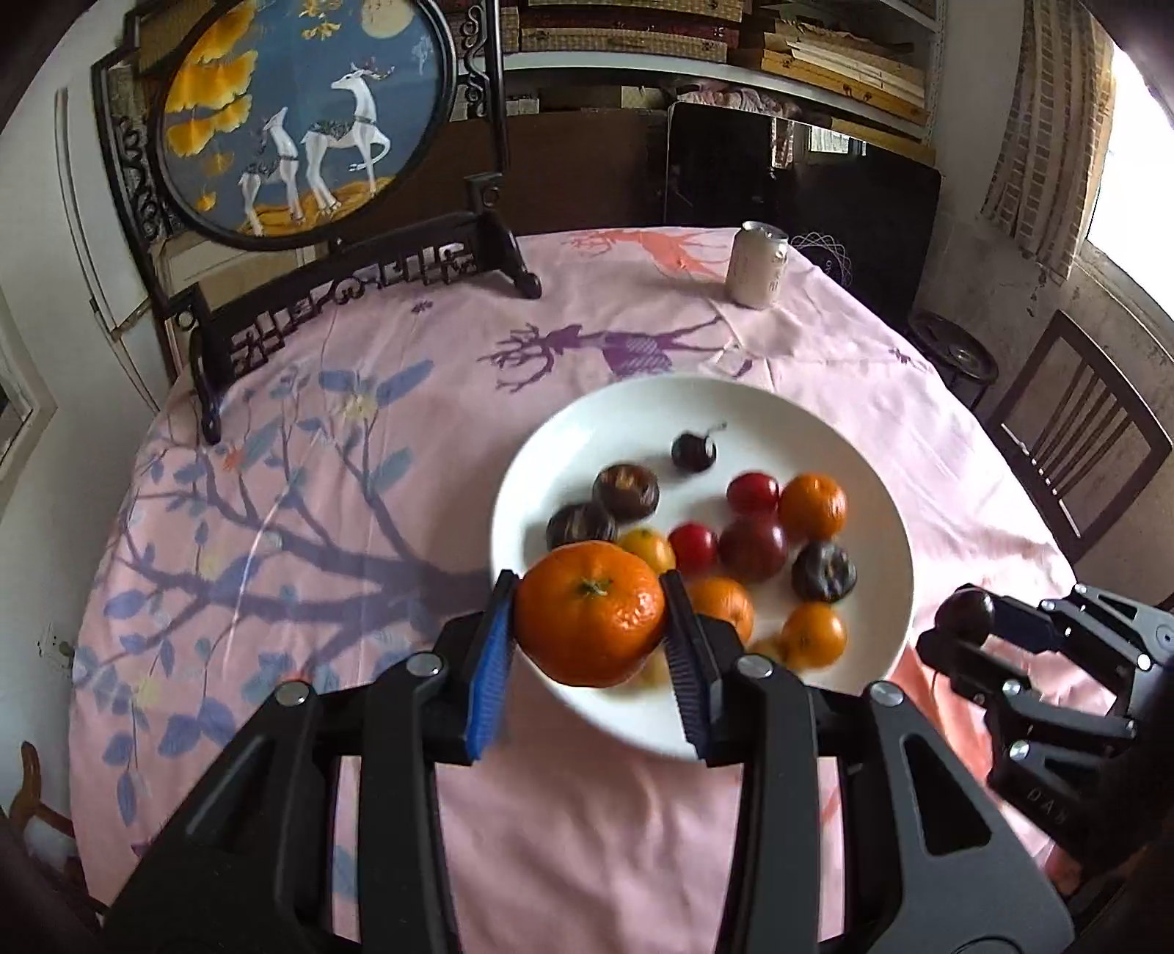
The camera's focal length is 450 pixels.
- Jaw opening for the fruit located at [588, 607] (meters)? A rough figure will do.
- approx. 0.04 m
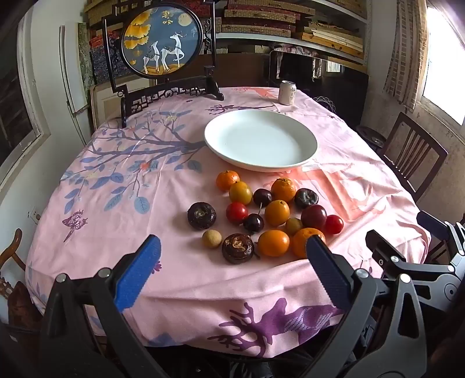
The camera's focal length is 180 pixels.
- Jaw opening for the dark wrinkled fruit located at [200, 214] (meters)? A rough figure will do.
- approx. 0.04 m
